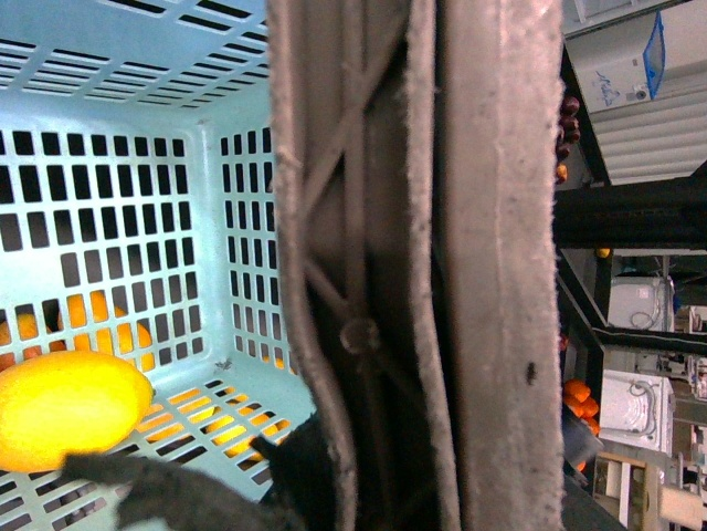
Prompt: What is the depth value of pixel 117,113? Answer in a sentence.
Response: It's roughly 291 millimeters from the lens.

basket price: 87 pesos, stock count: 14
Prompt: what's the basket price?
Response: 87 pesos

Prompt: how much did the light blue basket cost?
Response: can't tell from the photo

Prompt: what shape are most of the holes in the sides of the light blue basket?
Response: small rectangles

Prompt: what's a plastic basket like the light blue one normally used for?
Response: holding or carrying things

